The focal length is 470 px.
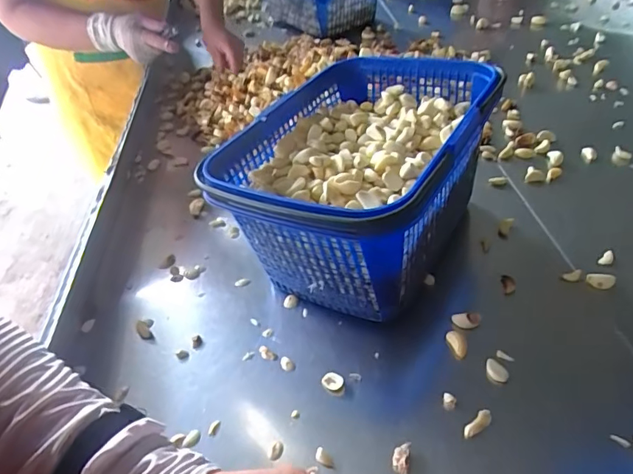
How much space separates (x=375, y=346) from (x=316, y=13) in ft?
2.950

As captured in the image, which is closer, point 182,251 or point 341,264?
point 341,264

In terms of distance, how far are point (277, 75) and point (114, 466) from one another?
2.408 ft

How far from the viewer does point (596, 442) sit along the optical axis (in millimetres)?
396

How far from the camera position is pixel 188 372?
19.91 inches

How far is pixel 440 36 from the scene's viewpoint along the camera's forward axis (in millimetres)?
1062

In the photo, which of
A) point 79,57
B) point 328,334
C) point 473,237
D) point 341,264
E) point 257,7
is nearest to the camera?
point 341,264

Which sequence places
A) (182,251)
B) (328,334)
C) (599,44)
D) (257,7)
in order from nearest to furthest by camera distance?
(328,334) → (182,251) → (599,44) → (257,7)

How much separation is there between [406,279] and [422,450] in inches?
6.14

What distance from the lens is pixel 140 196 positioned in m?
0.814

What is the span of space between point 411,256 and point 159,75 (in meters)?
0.861

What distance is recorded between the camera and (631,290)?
50.7cm

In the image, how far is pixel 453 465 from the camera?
0.394 meters

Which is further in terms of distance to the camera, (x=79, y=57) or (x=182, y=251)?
(x=79, y=57)

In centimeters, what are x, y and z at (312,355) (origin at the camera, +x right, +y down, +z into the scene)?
(-0.4, 12.5, 49.7)

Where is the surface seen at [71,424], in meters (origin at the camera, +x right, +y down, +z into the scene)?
(-0.143, 0.110, 0.284)

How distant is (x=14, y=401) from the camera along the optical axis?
28.8 centimetres

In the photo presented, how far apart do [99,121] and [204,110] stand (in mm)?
368

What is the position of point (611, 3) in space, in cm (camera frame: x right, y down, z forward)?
(70.4, -55.7, 109.4)

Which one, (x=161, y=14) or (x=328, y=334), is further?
(x=161, y=14)

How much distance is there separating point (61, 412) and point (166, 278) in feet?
1.109

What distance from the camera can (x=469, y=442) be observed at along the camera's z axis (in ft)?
1.334

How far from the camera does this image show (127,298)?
590 mm
